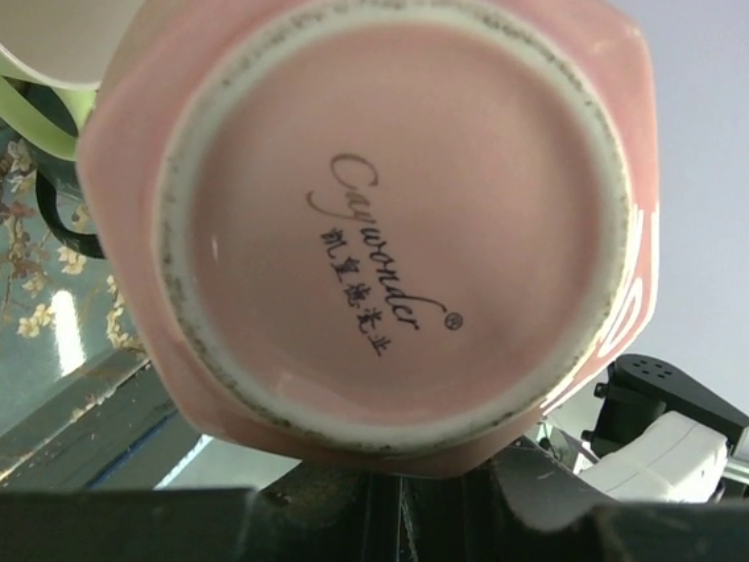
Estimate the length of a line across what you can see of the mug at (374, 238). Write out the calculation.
True size: about 7.9 cm
Opposite edges: (100, 238), (657, 238)
Size in the image = 657 - 100 = 557 px
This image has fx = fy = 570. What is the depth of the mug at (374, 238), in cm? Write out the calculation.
Depth = focal length * true size / size in the image = 570 * 7.9 / 557 = 8.1 cm
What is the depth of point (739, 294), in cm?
76.8
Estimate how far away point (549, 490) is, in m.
0.077
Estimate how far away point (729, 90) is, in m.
0.661
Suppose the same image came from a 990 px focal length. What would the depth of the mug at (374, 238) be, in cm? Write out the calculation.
Depth = focal length * true size / size in the image = 990 * 7.9 / 557 = 14.0 cm
